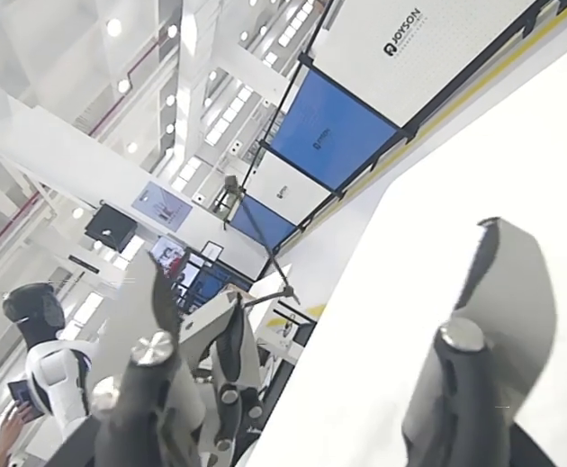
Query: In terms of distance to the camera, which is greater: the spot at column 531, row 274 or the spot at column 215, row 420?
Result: spot at column 215, row 420
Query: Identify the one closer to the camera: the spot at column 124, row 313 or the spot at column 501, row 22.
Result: spot at column 124, row 313
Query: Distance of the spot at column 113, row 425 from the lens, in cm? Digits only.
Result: 7.3
